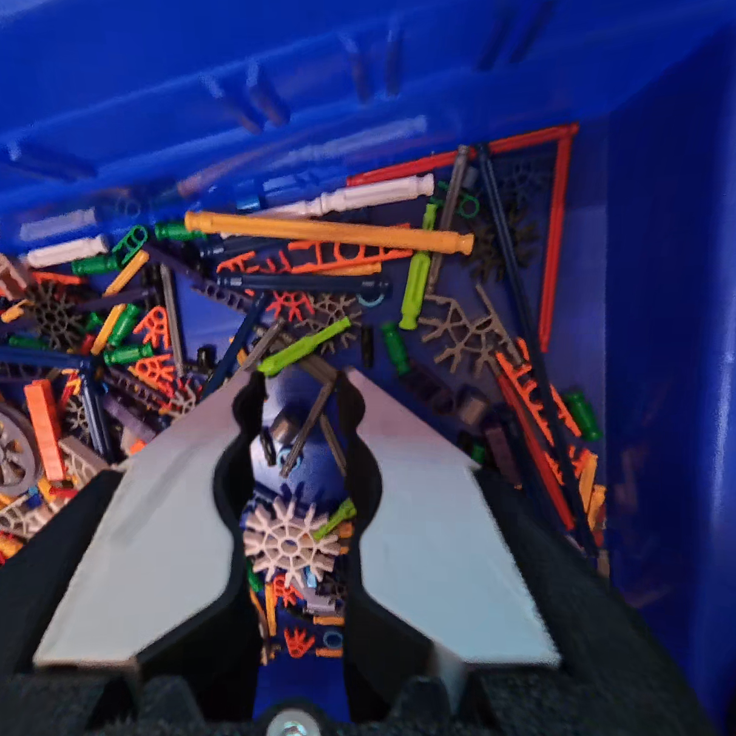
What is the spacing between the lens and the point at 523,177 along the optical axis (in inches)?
6.15

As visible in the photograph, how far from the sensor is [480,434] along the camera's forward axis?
175 mm

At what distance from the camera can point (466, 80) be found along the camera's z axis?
0.109 metres

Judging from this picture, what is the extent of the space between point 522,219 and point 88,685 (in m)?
0.156

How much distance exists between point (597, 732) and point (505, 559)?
25 millimetres

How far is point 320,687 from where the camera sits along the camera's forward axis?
185 millimetres

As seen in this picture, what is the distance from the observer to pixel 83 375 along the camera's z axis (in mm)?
161

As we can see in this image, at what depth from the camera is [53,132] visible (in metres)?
0.089

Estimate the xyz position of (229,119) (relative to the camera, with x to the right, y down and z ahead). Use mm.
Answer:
(-29, -49, 102)

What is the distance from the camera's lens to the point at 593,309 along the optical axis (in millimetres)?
165

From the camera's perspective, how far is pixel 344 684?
0.186m

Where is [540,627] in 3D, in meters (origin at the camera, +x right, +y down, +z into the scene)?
(0.023, 0.036, 0.066)

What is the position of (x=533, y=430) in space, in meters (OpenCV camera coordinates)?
(0.054, 0.023, 0.171)

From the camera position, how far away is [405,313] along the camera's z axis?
6.33 inches

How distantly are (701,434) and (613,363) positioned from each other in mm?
41

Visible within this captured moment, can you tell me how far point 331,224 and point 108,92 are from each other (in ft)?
0.248
